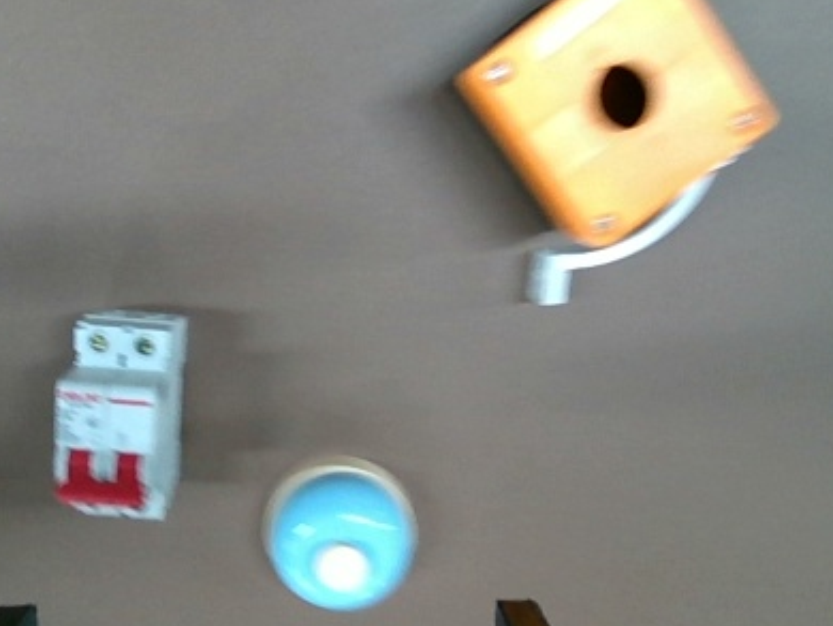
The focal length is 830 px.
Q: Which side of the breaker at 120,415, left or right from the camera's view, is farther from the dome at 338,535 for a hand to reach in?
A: Left.
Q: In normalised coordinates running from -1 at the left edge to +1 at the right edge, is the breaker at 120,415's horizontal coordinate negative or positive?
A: Negative.
